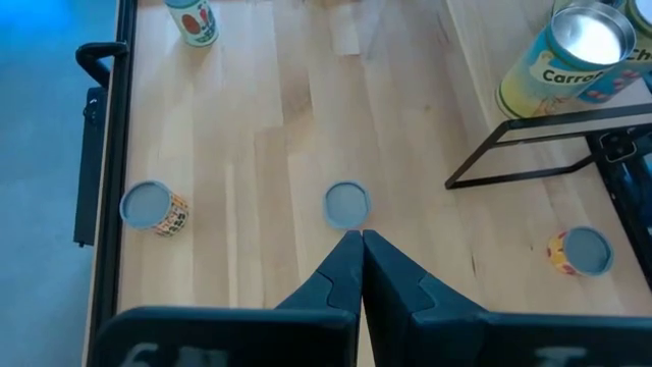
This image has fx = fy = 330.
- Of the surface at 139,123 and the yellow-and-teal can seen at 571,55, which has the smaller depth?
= yellow-and-teal can seen at 571,55
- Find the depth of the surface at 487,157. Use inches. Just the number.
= 19.9
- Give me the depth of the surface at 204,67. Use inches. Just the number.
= 21.8
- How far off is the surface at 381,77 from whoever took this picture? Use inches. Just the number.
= 21.7
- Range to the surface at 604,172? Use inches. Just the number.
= 19.6
